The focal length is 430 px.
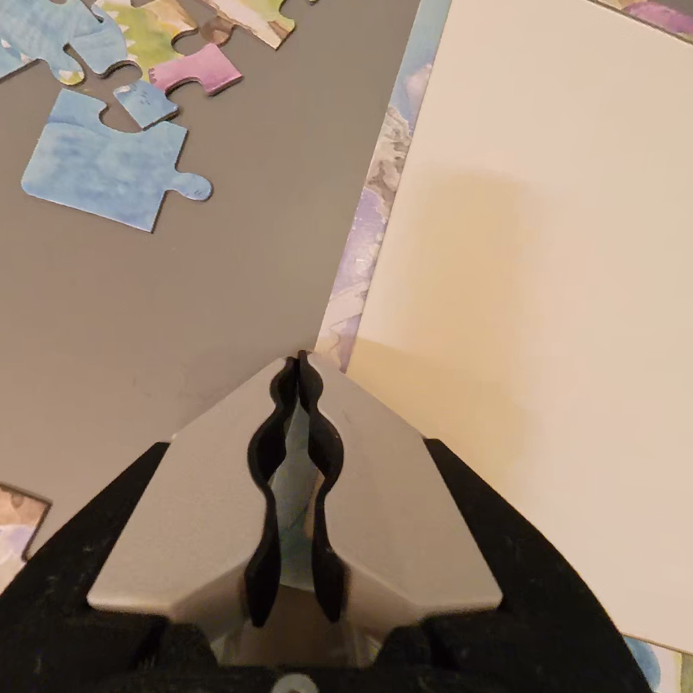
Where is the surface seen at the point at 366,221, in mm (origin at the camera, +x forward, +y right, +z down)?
(178, 7, -47)

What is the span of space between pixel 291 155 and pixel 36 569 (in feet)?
0.536

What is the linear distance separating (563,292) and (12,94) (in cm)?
22.1

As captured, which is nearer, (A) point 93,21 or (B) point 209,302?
(B) point 209,302

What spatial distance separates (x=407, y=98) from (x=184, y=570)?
0.658 ft

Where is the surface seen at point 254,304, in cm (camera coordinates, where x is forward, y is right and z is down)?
(15.7, -3.4, -1.4)

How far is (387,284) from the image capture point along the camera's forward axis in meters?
0.172

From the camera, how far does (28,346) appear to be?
0.436ft

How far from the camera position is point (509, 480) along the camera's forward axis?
0.159 meters

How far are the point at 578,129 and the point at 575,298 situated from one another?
81 mm

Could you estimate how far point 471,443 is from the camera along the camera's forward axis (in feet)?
0.523

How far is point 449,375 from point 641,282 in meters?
0.097

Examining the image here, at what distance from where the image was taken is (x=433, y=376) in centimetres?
16.4

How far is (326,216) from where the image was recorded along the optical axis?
175mm

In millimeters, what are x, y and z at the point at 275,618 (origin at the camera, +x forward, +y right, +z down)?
(125, -22, 87)

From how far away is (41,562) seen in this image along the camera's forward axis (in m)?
0.061

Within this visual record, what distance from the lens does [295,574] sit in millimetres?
131

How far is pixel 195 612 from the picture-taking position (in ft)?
0.187

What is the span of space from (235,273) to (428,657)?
0.135 m
